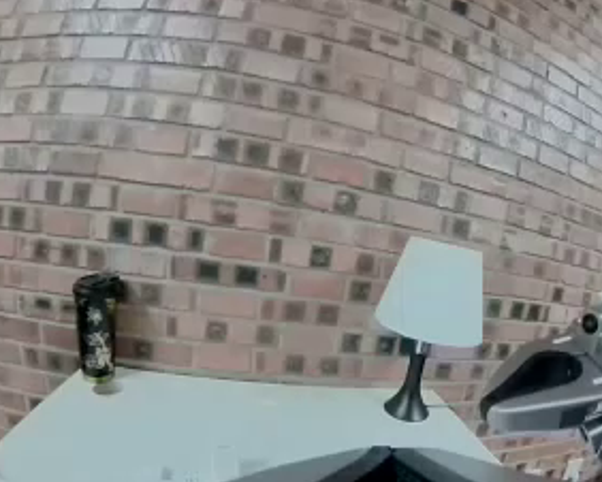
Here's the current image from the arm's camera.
What's the distance from my viewpoint to the spot at pixel (317,284), in inches?
26.5 inches
For this image, determine the depth of the spot at pixel (428,156). (in inches)
26.1 inches
How far away from the viewer does the spot at pixel (564,203) sit, in inches?
26.9 inches
Distance from camera to the spot at pixel (357,131): does it exceed 39 inches? Yes or no?
No
